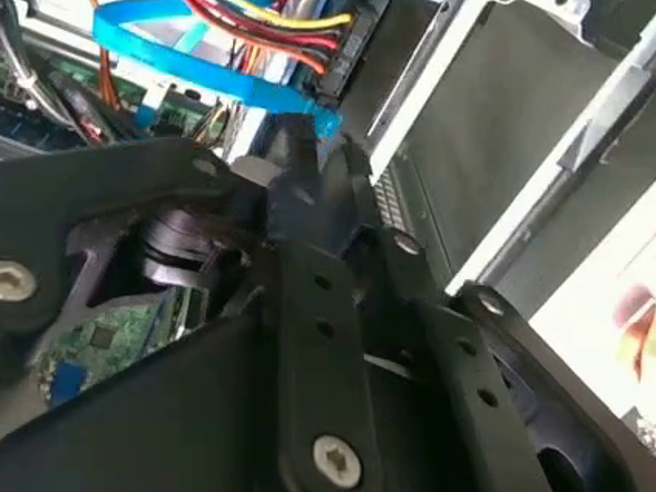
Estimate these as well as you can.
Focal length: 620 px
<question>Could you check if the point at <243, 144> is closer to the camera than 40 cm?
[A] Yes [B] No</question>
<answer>A</answer>
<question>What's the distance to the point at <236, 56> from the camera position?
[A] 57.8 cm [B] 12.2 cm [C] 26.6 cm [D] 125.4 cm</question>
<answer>C</answer>
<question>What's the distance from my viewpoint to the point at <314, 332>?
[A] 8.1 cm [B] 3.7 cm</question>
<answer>A</answer>
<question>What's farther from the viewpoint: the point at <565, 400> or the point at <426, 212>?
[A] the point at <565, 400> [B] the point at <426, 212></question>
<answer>B</answer>
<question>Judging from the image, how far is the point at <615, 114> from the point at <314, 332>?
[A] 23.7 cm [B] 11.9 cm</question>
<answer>B</answer>
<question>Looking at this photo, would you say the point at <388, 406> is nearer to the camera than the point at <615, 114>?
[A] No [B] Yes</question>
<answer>B</answer>
